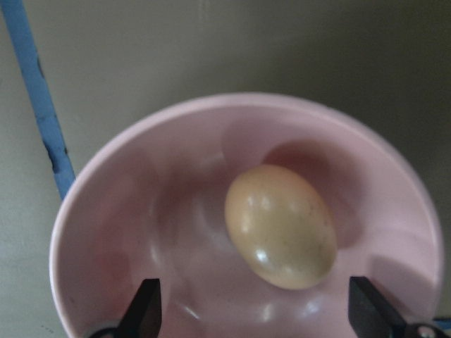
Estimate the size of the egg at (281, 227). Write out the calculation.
Real span ≈ 5.4 cm
Edges: (243, 173), (320, 281)
Span in the image = sqrt((320 - 243)^2 + (281 - 173)^2) = 133 px
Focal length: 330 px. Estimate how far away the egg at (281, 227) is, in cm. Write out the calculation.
Distance = focal length * real span / span in the image = 330 * 5.4 / 133 = 13.4 cm
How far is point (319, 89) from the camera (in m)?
0.146
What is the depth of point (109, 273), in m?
0.137
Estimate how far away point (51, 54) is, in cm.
14.3
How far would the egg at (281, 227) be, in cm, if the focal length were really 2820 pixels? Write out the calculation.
Distance = focal length * real span / span in the image = 2820 * 5.4 / 133 = 114.5 cm
